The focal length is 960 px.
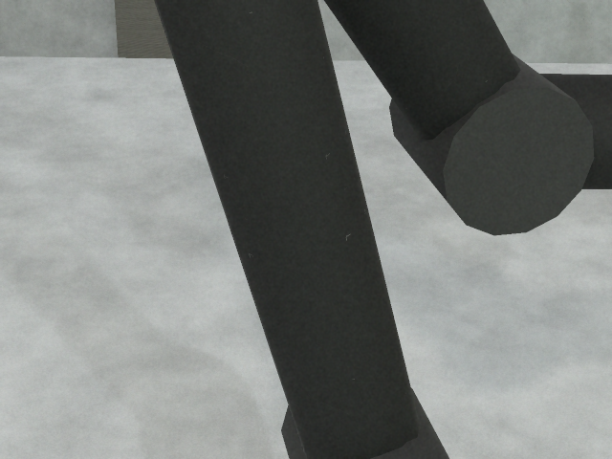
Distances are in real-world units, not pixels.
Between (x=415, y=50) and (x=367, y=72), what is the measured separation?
77.7 centimetres

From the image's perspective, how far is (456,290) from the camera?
2.127 feet

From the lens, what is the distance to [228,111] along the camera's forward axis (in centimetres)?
24.3

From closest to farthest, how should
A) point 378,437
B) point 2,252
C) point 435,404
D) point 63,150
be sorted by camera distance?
point 378,437 < point 435,404 < point 2,252 < point 63,150

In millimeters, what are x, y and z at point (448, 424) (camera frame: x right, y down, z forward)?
(78, 106, 524)

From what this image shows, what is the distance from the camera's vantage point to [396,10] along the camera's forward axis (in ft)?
0.884

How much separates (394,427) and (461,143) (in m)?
0.092

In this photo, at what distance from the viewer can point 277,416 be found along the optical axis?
1.723 feet

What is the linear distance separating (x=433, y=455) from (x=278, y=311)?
0.078 m

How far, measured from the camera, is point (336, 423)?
296mm

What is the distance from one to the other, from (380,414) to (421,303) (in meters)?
0.338

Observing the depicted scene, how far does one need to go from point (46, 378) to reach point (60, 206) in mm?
222

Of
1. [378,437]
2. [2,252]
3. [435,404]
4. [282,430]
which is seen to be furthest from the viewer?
[2,252]

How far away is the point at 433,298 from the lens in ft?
2.092

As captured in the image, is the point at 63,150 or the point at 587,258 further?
the point at 63,150

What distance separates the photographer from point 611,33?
6.633ft

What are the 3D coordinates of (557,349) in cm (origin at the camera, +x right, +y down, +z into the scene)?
(15.5, 7.4, 59.0)

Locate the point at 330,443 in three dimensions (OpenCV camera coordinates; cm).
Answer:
(0.8, 6.7, 30.3)

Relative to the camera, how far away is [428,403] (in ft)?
1.770

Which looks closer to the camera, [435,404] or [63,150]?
[435,404]

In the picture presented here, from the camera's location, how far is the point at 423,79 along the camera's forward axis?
28.9cm

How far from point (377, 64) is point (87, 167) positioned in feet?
1.811

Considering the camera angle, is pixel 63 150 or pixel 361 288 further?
pixel 63 150
